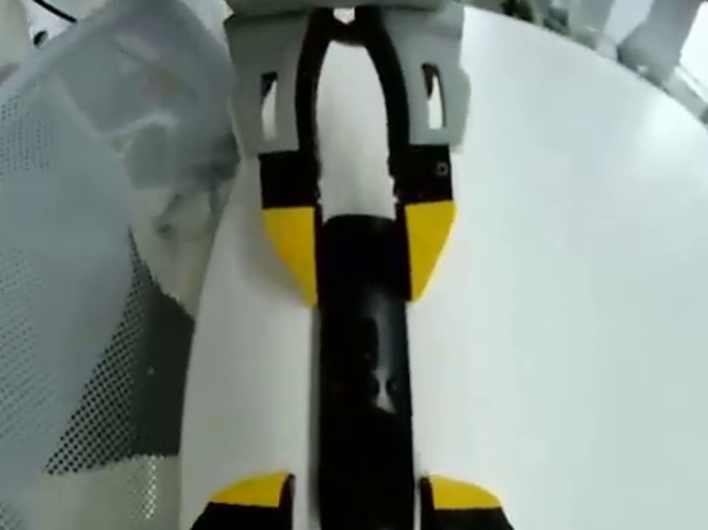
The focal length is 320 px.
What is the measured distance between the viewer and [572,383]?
13.1 centimetres

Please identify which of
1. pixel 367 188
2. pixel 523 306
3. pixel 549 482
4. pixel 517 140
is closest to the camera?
pixel 549 482

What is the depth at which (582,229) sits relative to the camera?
18.2 cm

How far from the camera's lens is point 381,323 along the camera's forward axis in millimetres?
134

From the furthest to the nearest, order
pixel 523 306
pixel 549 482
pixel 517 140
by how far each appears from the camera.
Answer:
pixel 517 140, pixel 523 306, pixel 549 482

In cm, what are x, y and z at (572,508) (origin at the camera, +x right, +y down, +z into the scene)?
(11.3, 11.6, 9.8)

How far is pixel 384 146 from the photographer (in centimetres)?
21.2

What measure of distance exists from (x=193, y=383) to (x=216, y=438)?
0.028m

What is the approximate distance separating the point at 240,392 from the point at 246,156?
0.337 feet

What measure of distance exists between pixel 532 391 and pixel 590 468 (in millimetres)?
59

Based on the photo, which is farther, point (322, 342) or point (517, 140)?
point (517, 140)

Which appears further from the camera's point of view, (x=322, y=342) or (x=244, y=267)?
(x=244, y=267)

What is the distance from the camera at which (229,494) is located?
0.072m

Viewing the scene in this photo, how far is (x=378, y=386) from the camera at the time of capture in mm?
120

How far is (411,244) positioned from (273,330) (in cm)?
7.4

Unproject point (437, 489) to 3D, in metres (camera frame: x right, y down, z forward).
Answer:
(0.027, 0.071, 0.082)

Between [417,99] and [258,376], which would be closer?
[417,99]

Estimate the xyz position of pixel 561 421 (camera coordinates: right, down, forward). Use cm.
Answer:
(10.5, 7.4, 12.2)

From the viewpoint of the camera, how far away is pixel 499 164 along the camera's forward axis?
0.209m

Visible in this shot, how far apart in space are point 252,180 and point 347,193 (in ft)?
0.202

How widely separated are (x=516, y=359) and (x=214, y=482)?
15.4 centimetres

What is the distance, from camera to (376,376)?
123mm

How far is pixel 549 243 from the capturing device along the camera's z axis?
0.175 meters
